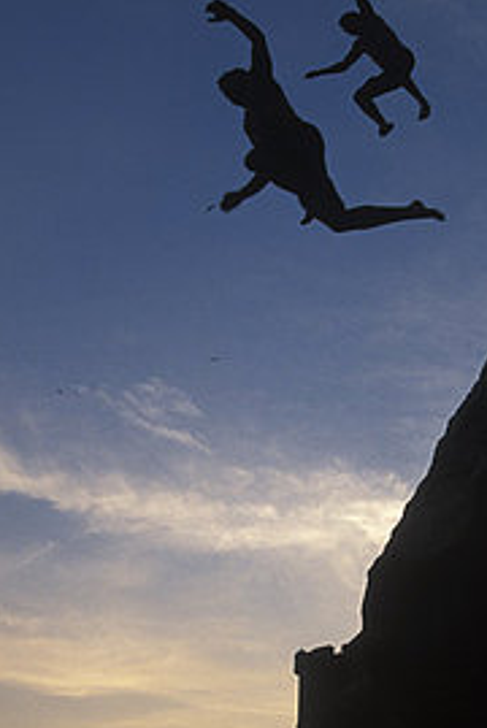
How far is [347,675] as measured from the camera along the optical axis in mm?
38555

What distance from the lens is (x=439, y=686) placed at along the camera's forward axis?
51.0ft

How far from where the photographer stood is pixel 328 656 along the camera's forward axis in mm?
41948

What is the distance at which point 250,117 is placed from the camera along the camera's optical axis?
45.0 feet

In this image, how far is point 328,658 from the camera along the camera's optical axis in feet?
137

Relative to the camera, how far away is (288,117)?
13.7m

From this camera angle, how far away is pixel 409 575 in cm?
1518

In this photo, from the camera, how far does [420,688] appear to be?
15835mm

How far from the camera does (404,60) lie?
1490 centimetres

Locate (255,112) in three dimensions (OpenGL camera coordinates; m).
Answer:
(0.16, 3.29, -13.65)
